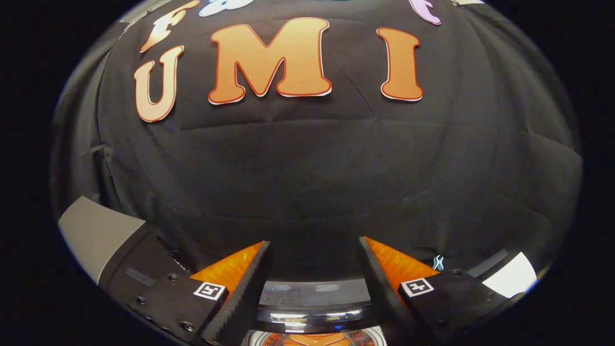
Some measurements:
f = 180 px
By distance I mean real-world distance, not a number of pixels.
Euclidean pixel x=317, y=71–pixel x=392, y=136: 32.7 cm
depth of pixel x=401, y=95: 46.7 cm
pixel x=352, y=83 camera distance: 45.4 cm
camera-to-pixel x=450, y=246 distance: 78.8 cm
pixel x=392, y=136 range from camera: 52.5 cm
